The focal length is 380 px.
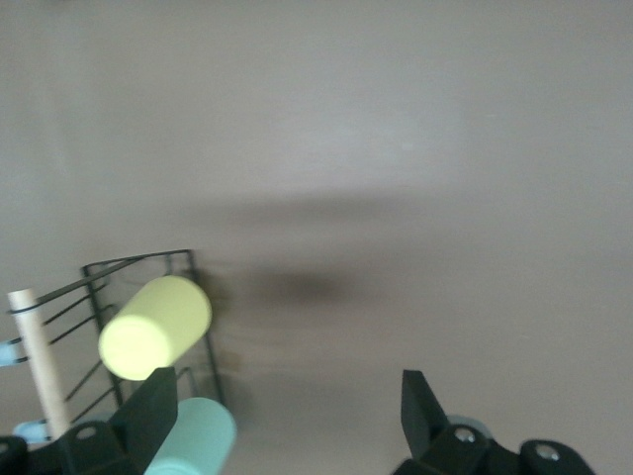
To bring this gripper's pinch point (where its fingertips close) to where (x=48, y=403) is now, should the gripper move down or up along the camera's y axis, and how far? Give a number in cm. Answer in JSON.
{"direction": "down", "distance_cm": 6.6}

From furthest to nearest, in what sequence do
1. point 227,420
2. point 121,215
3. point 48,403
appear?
point 121,215
point 227,420
point 48,403

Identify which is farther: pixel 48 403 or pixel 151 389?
pixel 48 403

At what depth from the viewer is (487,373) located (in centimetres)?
45.5

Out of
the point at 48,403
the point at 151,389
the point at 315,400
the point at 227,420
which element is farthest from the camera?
the point at 315,400

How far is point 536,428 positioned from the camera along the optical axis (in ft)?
1.526

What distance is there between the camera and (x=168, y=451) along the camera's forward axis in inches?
13.70

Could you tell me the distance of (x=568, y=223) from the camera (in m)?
0.422

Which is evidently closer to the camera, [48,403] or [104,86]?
[48,403]

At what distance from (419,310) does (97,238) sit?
0.386 m

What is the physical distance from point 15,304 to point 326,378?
323mm

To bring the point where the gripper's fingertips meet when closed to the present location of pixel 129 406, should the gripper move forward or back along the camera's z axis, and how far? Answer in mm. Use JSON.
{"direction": "back", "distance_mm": 44}

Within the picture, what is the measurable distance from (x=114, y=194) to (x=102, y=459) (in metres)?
0.399

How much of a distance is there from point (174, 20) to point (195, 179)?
0.550 feet

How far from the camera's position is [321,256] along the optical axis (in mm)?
440

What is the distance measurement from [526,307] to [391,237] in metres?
0.178

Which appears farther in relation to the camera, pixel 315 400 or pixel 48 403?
pixel 315 400

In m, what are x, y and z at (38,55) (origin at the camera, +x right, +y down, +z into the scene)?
(-0.305, -0.199, 0.412)

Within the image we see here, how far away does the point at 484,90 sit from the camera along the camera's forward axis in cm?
40.2

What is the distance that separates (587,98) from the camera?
15.70 inches

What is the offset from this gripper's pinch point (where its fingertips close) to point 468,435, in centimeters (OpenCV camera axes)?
(5.1, -0.6, -6.1)

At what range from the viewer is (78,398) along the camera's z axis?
0.482m

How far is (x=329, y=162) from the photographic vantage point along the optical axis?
0.421 m

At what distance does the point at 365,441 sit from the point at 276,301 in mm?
213

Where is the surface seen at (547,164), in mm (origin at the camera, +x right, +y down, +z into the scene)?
(248, -81, 412)

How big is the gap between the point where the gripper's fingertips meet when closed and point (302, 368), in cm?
31.6

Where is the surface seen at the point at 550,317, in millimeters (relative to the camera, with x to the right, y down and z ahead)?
(268, 91, 440)
